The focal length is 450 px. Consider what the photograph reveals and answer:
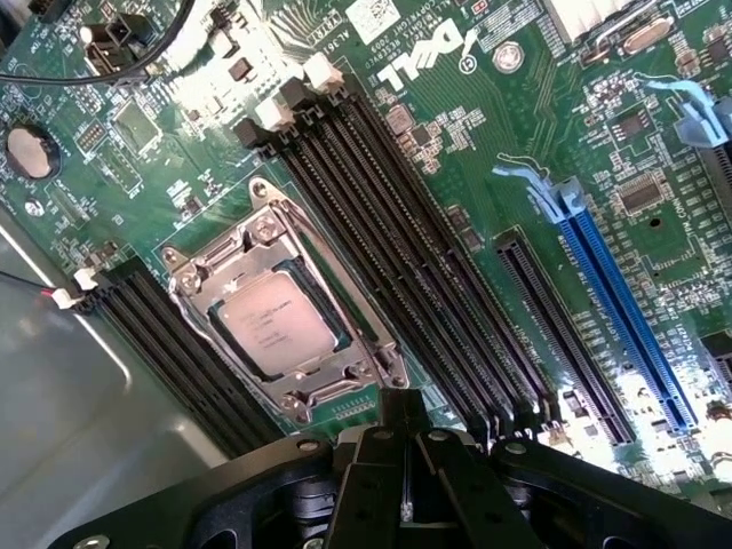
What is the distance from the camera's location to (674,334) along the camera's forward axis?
15.0 cm

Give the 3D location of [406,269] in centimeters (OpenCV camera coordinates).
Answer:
(1.5, -0.4, 16.2)

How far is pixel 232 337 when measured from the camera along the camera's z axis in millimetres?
196

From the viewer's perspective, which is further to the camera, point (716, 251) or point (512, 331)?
point (512, 331)

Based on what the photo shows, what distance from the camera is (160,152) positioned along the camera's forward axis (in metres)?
0.17

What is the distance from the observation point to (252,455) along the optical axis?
0.10 metres

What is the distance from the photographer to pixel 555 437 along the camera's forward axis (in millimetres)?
162

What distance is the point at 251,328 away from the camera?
0.19 metres

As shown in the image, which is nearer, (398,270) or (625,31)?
(625,31)

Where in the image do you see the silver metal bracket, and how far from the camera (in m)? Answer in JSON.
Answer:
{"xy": [382, 364], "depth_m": 0.183}

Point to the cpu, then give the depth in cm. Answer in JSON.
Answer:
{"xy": [278, 325], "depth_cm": 18.3}

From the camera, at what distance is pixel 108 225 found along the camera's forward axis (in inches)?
7.68

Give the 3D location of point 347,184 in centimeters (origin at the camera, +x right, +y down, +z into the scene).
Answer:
(-0.6, -3.2, 15.2)

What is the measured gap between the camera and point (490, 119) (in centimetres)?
13.7

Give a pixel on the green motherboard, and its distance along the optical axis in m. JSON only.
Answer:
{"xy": [458, 127], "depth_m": 0.140}

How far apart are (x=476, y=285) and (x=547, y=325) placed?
1.05 inches

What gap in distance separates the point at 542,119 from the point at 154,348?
19.2 centimetres

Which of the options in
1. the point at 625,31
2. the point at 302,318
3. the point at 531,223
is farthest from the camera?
the point at 302,318

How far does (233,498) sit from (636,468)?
0.17 meters

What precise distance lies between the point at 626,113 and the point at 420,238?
71 mm
